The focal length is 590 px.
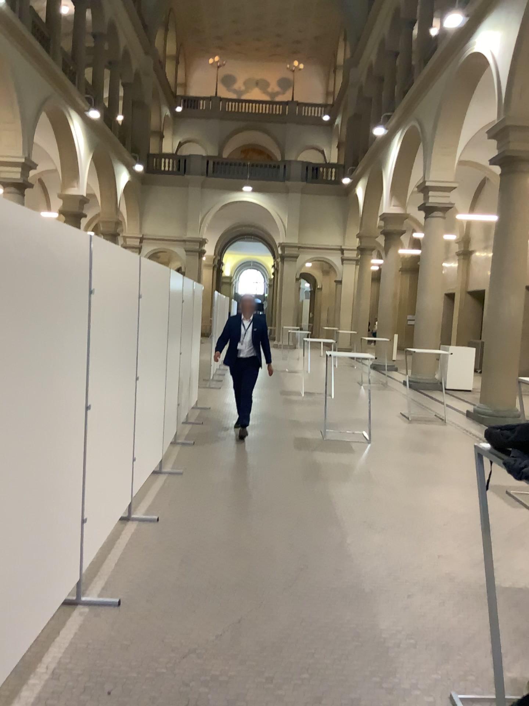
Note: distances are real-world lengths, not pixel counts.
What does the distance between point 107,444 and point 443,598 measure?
7.06 feet

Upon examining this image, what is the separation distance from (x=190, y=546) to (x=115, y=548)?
0.48 m

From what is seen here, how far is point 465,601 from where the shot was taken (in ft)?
10.9

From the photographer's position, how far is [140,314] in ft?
14.3

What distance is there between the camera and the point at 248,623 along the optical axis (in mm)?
2977

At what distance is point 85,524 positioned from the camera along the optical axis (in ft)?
10.8

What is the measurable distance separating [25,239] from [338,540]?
2.94m

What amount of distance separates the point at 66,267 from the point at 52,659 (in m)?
1.73

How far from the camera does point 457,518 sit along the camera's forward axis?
4652 millimetres

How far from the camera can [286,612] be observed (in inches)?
122

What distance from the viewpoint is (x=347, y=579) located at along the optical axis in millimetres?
3512

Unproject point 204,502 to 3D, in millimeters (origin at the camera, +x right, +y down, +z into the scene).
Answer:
(-485, 1275, 4777)

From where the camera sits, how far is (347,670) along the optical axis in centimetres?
263

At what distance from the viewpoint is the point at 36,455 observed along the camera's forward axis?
2404 mm

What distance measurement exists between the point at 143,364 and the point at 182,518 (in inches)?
47.3

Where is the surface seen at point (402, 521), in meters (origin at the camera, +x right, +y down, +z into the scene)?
(1.07, 1.36, 4.52)

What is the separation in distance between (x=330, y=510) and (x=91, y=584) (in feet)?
6.78

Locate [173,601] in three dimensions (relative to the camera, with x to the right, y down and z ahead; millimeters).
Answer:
(-484, 1378, 3160)
